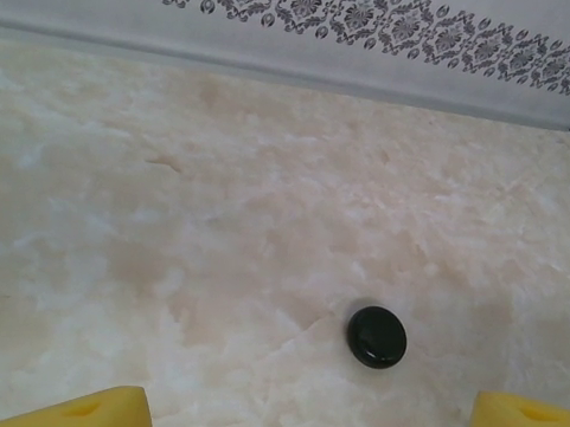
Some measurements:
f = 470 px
Please report the distance between the lens and point (453, 238). Roughly is fine. 46 cm.
Let me check the distance from point (485, 377) to point (285, 102). Roughly is fine. 32 cm.
How far is point (141, 127) from me, looking through this camera? Roughly is fine. 40 cm.
How far are point (453, 238) and point (141, 127) from each other? Roughly is fine. 31 cm.
Which is more close to camera, point (485, 377) or point (171, 342)? Point (171, 342).
Say whether point (448, 49) is located less than 72 cm from the camera that shot this. Reply YES or NO. YES.
Tell me how far into the scene point (285, 102) sits, measured from the camera. Roughly is fine. 48 cm.
